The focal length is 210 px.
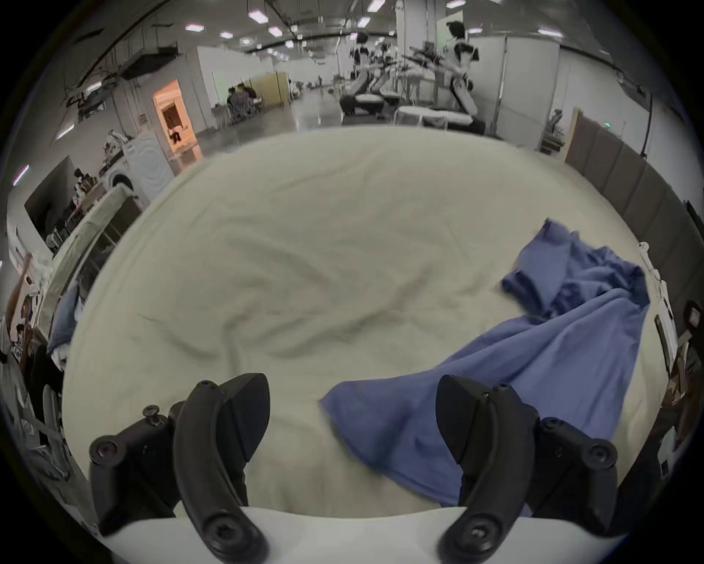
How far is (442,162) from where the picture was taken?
15.67 inches

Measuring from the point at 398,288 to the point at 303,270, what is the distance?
4.05 inches

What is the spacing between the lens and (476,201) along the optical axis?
29.8cm

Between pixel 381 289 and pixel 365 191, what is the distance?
0.631ft

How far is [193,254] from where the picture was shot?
0.837 feet

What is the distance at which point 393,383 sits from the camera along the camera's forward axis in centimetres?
14.5

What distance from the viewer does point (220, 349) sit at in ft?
0.555

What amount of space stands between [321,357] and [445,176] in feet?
1.277

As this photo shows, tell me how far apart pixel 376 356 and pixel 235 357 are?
128 mm

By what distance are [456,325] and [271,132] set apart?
12.750 feet

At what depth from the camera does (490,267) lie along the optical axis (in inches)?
8.36

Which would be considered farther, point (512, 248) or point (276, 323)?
point (512, 248)

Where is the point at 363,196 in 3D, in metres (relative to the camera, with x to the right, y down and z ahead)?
(0.018, -0.133, 0.305)

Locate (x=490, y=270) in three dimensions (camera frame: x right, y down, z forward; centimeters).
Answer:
(16.1, -1.5, 21.0)

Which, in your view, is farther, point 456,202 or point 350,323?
point 456,202

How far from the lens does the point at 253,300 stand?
201mm

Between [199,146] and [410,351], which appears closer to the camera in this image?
[410,351]

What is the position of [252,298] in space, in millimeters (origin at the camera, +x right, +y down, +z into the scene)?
(-104, 16, 203)

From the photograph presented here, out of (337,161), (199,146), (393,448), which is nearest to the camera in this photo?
(393,448)

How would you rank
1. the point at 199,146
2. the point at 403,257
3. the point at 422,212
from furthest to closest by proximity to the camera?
the point at 199,146 → the point at 422,212 → the point at 403,257

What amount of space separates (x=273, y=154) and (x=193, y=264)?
0.418 metres

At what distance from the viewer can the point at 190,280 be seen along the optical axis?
0.225m

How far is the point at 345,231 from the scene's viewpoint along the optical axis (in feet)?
0.842
